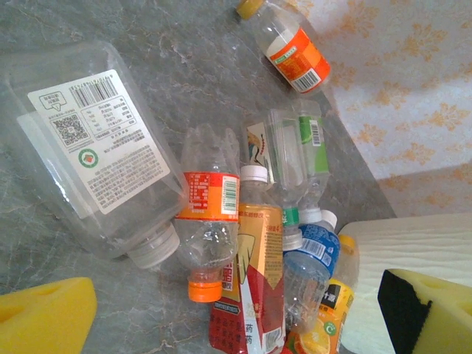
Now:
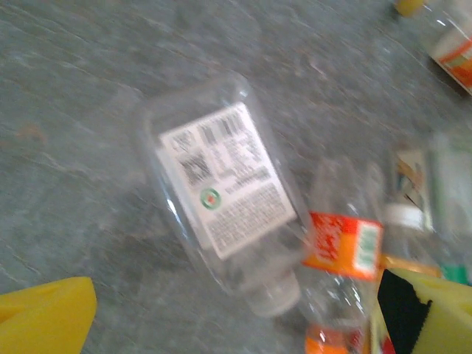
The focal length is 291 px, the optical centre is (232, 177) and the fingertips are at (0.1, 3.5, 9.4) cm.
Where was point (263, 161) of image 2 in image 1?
[138, 124]
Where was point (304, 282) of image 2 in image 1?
[182, 231]
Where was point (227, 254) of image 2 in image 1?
[109, 209]
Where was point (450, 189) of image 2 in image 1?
[285, 154]
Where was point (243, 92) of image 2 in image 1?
[114, 60]
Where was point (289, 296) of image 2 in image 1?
[170, 246]
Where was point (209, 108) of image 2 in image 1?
[80, 72]
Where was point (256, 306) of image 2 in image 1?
[140, 260]
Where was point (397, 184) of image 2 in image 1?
[249, 152]
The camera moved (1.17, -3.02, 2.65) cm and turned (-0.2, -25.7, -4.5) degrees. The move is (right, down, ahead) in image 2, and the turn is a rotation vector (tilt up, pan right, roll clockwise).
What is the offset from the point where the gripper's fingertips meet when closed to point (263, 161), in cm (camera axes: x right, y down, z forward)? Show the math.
Same point in image 1: (138, 124)
Lens distortion: small
With the camera's turn undone = (138, 124) rotated by (0.2, 25.7, 4.5) degrees = (276, 123)
Parallax in y = 123 - 161 = -38 px
Pixels from centre = 123 - 177 = -54 px
Depth = (focal length * move down - pixels from centre * move ahead) / parallax = (291 * (-3.02) - (-54) * 2.65) / (-38) = (-878.82 - (-143.1)) / (-38) = -735.72 / (-38) = 19.4 cm
Right of the camera = (x - centre x) * depth / focal length = (263 - 232) * 19.4 / 291 = 2.1 cm
Down from the camera = (y - centre y) * depth / focal length = (161 - 177) * 19.4 / 291 = -1.1 cm
Offset = (right, down, depth) - fingertips = (2.1, -1.1, 19.4) - (0.1, 3.5, 9.4) = (2.0, -4.6, 10.0) cm
Is that point where the fingertips would close? no
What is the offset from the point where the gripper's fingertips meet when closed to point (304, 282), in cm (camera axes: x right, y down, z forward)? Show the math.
Same point in image 1: (182, 231)
Lens distortion: small
With the camera's turn undone = (182, 231) rotated by (0.2, 25.7, 4.5) degrees = (311, 232)
Parallax in y = 232 - 282 = -50 px
Pixels from centre = 232 - 177 = 55 px
Depth = (focal length * move down - pixels from centre * move ahead) / parallax = (291 * (-3.02) - 55 * 2.65) / (-50) = (-878.82 - 145.75) / (-50) = -1024.57 / (-50) = 20.5 cm
Right of the camera = (x - centre x) * depth / focal length = (304 - 232) * 20.5 / 291 = 5.1 cm
Down from the camera = (y - centre y) * depth / focal length = (282 - 177) * 20.5 / 291 = 7.4 cm
Offset = (right, down, depth) - fingertips = (5.1, 7.4, 20.5) - (0.1, 3.5, 9.4) = (5.0, 3.9, 11.1) cm
Is that point where the fingertips would close? no
